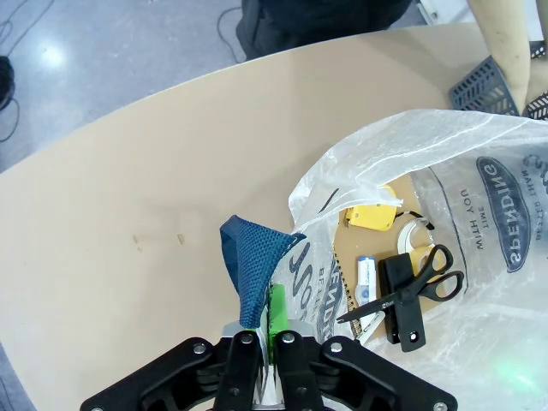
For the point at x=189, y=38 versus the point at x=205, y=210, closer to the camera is the point at x=205, y=210.
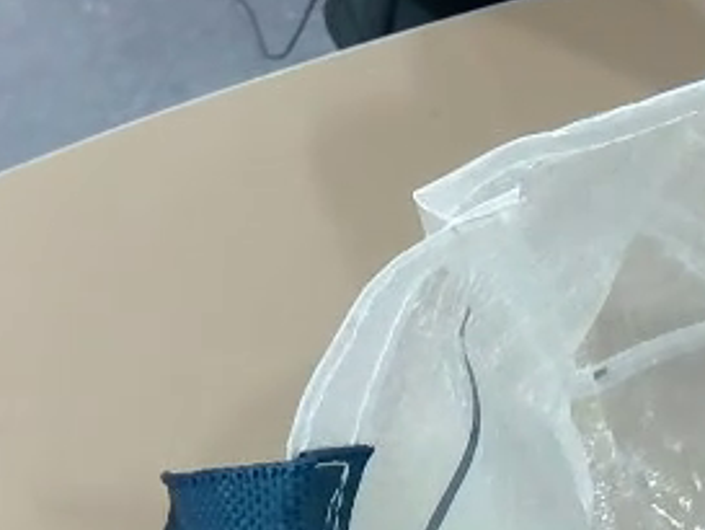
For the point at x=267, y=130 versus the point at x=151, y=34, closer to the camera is the point at x=267, y=130.
